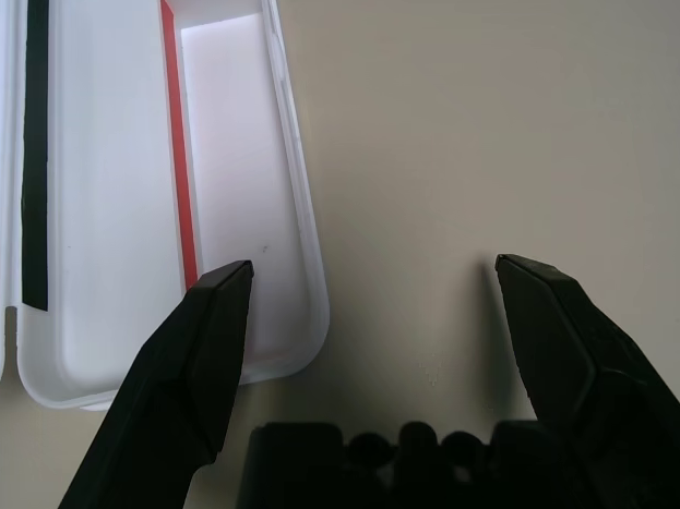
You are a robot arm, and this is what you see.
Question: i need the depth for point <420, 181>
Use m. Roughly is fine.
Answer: 0.14

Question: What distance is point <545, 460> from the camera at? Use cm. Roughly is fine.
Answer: 6

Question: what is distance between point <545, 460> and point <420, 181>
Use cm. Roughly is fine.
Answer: 10

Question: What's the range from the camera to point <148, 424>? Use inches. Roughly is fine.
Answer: 3

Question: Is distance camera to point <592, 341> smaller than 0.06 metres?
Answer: no

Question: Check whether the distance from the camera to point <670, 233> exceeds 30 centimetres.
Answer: no

